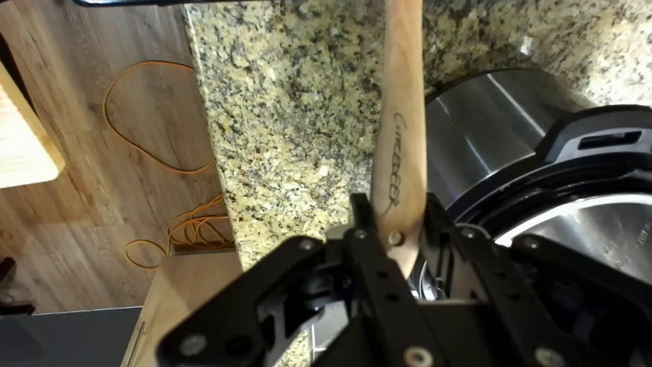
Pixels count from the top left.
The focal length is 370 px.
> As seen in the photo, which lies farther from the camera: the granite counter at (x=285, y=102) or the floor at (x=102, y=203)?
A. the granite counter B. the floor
B
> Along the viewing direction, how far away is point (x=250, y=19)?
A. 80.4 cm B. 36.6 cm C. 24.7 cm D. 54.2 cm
B
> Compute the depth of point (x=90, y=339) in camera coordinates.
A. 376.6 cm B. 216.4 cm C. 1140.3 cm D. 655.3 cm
B
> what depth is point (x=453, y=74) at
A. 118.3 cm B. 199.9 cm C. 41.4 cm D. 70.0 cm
C
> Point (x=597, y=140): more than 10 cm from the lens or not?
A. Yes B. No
A
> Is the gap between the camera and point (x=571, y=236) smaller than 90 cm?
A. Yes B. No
A
